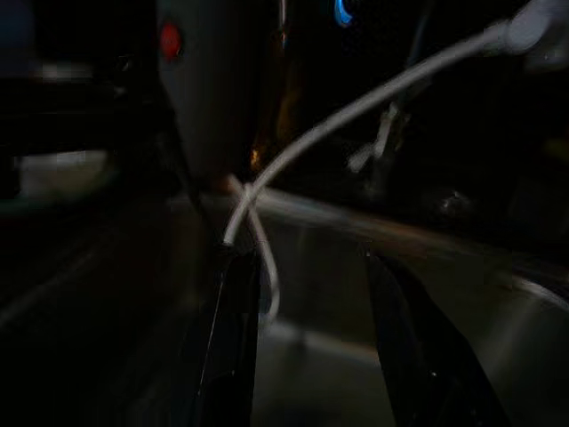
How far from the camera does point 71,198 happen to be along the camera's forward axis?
34.3cm

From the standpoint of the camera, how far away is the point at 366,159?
48.2cm

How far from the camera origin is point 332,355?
51.1 centimetres

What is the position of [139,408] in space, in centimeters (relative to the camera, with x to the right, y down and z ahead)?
(-16.6, 22.6, 41.0)

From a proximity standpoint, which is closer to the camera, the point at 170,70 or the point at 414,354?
the point at 414,354

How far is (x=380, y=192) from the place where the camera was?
1.673ft

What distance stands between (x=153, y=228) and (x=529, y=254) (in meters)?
0.46

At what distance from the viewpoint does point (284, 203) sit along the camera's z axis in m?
0.49

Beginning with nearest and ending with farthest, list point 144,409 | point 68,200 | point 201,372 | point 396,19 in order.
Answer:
point 201,372 < point 68,200 < point 144,409 < point 396,19

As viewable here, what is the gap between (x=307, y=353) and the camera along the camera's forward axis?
20.11 inches

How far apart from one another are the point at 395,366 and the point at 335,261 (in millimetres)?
404

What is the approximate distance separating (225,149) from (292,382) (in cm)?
31.8

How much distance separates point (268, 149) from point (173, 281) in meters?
0.22

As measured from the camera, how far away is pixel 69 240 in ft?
1.10

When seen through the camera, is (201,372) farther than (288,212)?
No

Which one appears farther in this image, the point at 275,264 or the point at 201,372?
the point at 275,264

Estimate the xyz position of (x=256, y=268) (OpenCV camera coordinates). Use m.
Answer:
(-0.008, 0.016, 0.100)

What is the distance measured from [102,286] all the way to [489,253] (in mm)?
446

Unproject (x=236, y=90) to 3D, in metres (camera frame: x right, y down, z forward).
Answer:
(-0.058, -0.144, 0.434)

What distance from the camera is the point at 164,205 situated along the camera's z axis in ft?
1.51

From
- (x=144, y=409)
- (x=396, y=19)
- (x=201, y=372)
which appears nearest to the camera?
(x=201, y=372)

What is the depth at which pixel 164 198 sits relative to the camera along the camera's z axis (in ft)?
1.53

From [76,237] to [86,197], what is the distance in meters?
0.04
